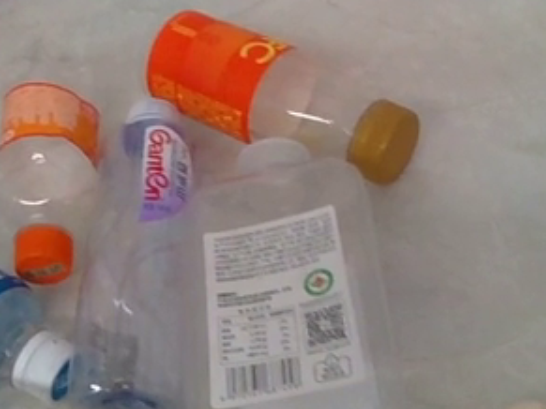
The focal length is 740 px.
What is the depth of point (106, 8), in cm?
55.8
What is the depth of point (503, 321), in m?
0.320
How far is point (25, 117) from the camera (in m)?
0.410
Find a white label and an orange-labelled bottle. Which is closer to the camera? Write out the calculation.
White label: at (284, 333), depth ≈ 29.3 cm
Orange-labelled bottle: at (246, 83), depth ≈ 37.9 cm
Comparison: 29.3 < 37.9
Closer: white label
